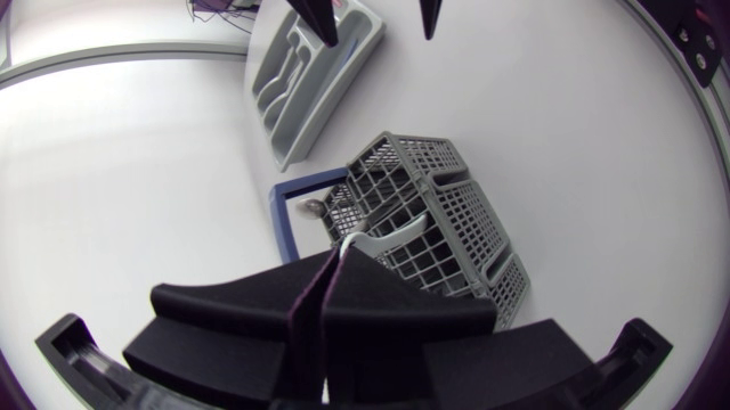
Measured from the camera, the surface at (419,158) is 0.236 m away.
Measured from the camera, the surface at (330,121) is 0.475 m away.
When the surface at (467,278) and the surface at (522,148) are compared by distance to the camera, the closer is the surface at (467,278).
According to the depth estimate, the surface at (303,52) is 0.455 m from the camera.
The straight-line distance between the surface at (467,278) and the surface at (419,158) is 0.116 m.
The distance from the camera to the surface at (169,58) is 0.637 m.
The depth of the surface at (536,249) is 0.231 m.
